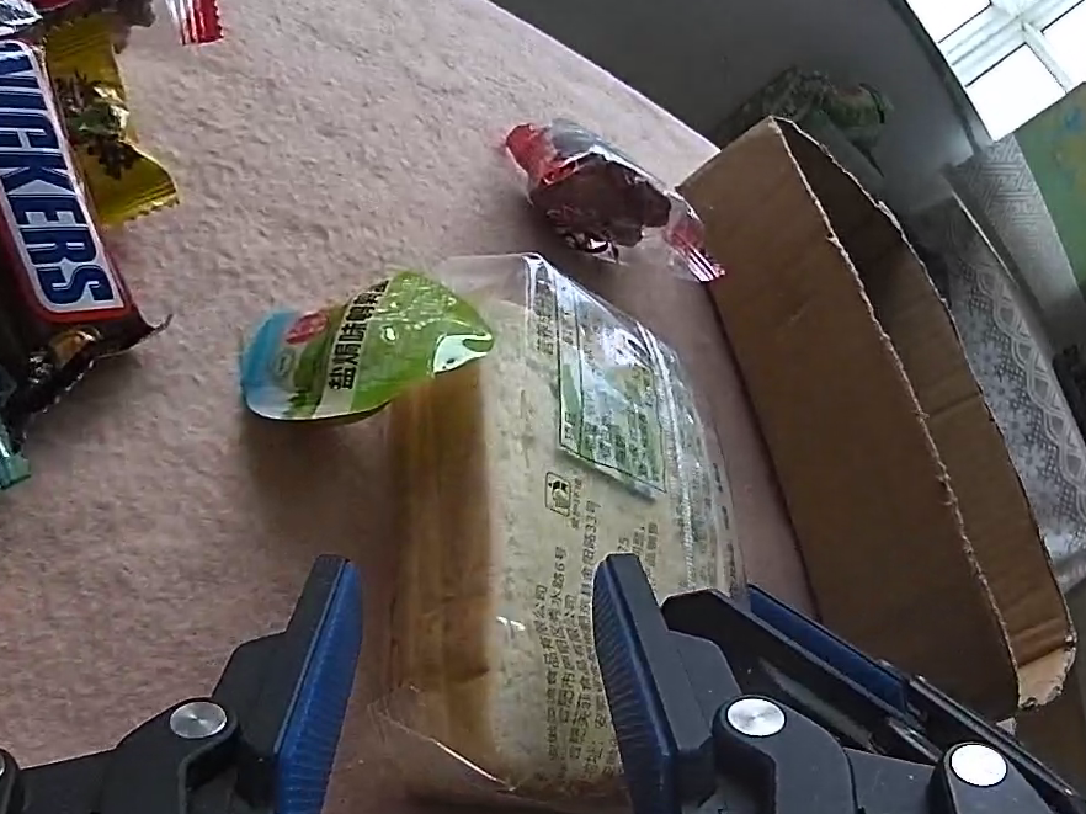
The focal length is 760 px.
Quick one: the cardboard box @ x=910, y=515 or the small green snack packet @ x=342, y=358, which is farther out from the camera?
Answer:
cardboard box
